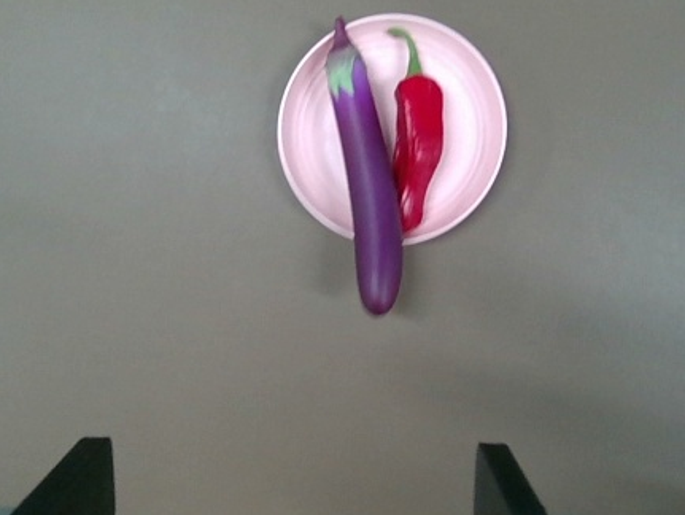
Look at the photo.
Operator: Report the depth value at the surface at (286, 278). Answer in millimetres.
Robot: I'd estimate 578 millimeters.
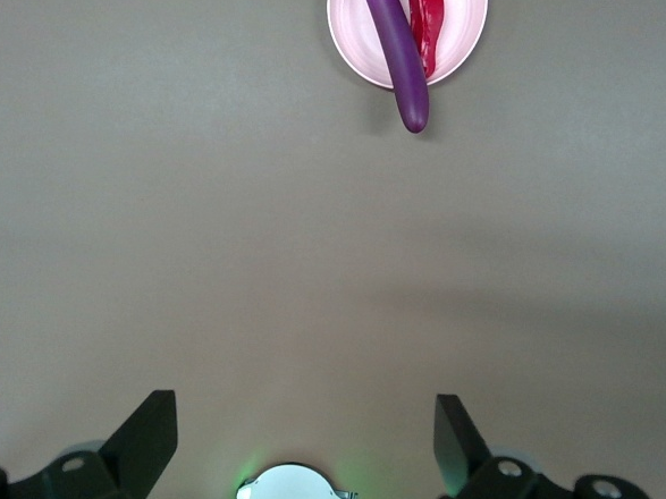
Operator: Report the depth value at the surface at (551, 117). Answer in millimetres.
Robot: I'd estimate 589 millimeters.
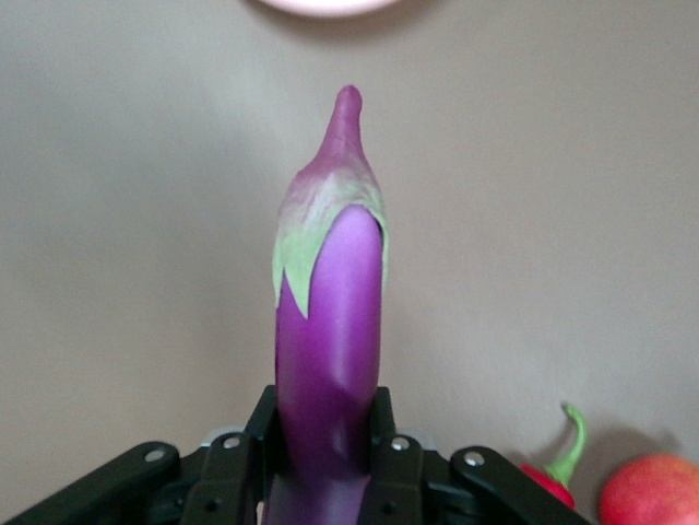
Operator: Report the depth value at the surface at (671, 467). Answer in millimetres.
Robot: I'd estimate 268 millimeters.
